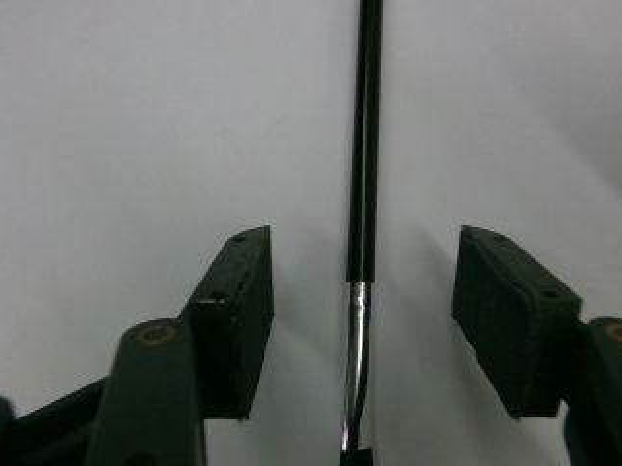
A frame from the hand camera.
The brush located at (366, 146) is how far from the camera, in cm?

12.1 centimeters

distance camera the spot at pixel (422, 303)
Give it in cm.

11.2 centimeters

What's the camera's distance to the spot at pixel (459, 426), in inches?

4.1 inches

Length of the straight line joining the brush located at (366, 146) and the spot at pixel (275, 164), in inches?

1.1 inches

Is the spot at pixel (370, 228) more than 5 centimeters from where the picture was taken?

yes

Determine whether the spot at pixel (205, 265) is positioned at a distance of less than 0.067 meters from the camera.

no

